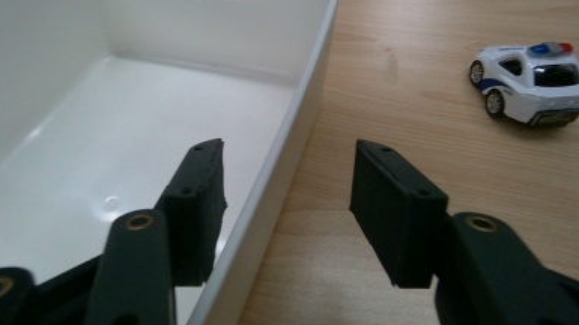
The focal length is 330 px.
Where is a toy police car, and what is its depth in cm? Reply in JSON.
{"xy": [525, 77], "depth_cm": 17.4}
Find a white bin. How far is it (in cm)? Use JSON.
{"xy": [110, 68], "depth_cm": 26.0}
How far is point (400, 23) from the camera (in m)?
0.262
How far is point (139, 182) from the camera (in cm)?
19.2
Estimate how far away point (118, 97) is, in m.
0.239
